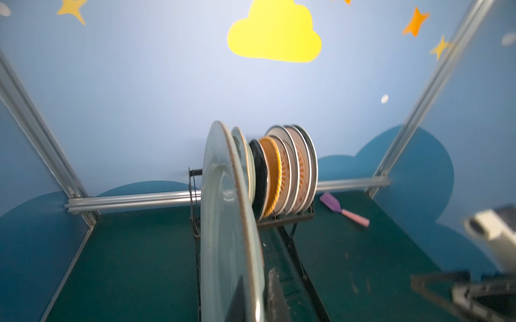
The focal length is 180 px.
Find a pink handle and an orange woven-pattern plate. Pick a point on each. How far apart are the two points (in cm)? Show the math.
Pink handle: at (359, 219), depth ≈ 72.1 cm
Orange woven-pattern plate: at (269, 145), depth ≈ 38.4 cm
Gap across the image ≈ 44.3 cm
Depth gap = 72.1 − 38.4 = 33.7 cm
Distance = √(gap across the image² + depth gap²) = √(44.3² + 33.7²) = 55.7 cm
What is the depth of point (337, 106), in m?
0.63
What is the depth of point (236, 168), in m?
0.09
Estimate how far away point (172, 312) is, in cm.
44.5
